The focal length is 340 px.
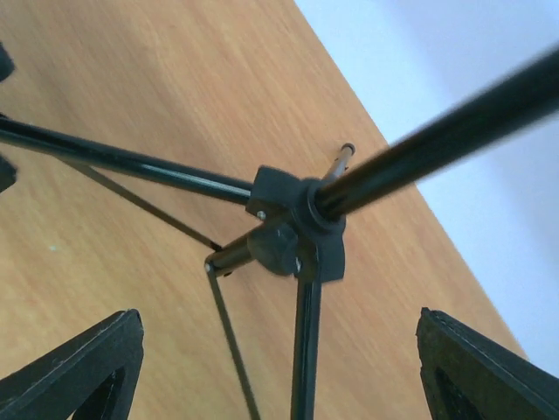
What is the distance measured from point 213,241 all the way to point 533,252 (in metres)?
0.493

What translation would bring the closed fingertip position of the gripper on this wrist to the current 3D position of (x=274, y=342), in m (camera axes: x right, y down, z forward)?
(-0.003, 0.090, 0.220)

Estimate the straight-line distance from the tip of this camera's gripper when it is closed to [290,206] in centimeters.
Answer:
7.7

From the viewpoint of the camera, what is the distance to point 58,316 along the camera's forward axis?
0.746 ft

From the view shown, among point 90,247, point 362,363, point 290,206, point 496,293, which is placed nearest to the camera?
point 290,206

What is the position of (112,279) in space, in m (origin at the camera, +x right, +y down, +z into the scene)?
(-0.123, 0.054, 0.255)

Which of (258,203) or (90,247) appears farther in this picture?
(90,247)

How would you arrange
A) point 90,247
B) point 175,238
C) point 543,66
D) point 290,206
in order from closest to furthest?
point 543,66
point 290,206
point 90,247
point 175,238

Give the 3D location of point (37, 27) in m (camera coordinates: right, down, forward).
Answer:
(-0.206, -0.155, 0.293)

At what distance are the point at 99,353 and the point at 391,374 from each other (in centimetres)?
39.1

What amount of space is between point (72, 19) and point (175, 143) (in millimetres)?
146

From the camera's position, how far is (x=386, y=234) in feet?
1.579

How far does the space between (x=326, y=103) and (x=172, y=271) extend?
349 mm

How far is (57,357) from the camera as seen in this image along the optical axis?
0.066 meters

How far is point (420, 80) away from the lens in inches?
20.06

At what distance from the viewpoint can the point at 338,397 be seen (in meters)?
0.334

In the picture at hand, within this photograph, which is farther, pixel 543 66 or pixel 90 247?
pixel 90 247

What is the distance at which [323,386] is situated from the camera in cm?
32.9

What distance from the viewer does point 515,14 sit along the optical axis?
0.416 m

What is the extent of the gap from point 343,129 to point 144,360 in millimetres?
403

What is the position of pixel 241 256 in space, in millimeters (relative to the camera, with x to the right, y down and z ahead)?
(-23, 32, 224)

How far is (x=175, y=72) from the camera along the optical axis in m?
0.365

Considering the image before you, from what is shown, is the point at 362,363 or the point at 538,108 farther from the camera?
the point at 362,363

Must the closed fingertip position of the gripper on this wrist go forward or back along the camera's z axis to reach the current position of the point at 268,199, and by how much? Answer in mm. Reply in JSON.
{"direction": "forward", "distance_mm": 69}

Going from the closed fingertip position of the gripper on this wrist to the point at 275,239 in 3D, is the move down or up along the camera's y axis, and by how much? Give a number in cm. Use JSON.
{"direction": "up", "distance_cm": 1.9}

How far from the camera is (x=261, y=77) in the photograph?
1.466ft

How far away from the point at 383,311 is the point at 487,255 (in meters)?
0.263
